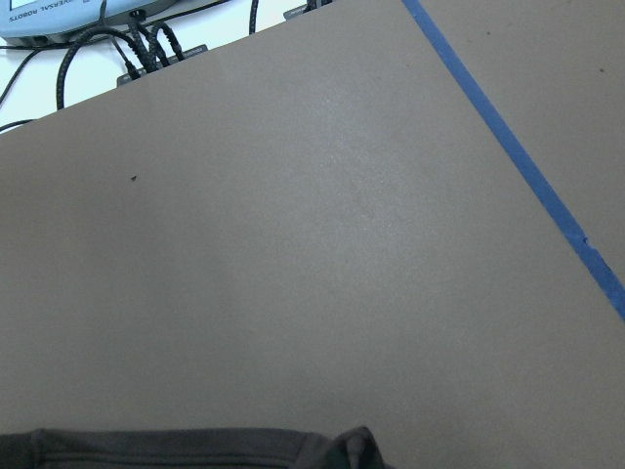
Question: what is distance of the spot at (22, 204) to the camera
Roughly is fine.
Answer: Roughly 29 cm from the viewpoint.

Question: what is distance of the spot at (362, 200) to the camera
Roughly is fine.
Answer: Roughly 26 cm from the viewpoint.

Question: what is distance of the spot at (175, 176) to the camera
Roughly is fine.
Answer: Roughly 28 cm from the viewpoint.

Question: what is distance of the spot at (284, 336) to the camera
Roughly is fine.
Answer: Roughly 23 cm from the viewpoint.

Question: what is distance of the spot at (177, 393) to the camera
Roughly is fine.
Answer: Roughly 23 cm from the viewpoint.

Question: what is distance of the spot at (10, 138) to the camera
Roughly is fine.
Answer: Roughly 31 cm from the viewpoint.

